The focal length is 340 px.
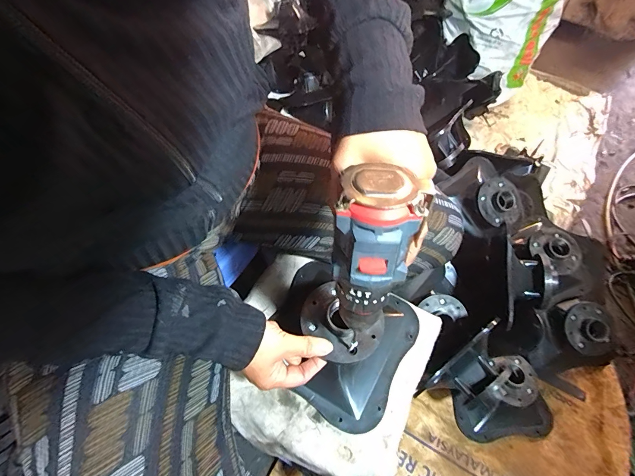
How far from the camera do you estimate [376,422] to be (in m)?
0.415

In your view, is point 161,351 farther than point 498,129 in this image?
No

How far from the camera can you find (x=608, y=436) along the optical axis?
64.1cm

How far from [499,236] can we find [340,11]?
57.5 centimetres

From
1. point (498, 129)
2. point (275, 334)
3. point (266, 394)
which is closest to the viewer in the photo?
point (275, 334)

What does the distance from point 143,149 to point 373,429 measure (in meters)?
0.391

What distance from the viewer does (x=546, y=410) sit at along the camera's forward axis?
26.42 inches

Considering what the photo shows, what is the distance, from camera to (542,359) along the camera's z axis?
0.685m

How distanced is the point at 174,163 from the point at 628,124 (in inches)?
64.43

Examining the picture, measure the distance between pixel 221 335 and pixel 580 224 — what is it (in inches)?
40.58

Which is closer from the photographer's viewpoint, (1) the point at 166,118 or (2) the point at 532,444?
(1) the point at 166,118

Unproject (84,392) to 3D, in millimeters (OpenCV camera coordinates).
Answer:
(-197, 131, 291)

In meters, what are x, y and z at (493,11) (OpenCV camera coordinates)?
(0.543, -0.700, 1.062)

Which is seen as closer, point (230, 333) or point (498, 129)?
point (230, 333)

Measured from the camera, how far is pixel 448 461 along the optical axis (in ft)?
1.989

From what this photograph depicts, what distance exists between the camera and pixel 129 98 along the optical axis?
0.594 feet

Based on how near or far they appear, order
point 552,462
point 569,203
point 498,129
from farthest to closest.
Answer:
point 498,129
point 569,203
point 552,462

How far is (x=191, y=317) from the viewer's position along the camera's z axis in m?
0.324

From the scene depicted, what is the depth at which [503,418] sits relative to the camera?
65.9cm

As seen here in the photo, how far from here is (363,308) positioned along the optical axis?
28.1cm

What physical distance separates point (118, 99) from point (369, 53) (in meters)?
0.172

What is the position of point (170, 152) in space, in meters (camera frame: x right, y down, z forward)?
(-0.091, -0.053, 0.213)

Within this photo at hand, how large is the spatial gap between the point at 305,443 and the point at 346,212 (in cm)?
31.4
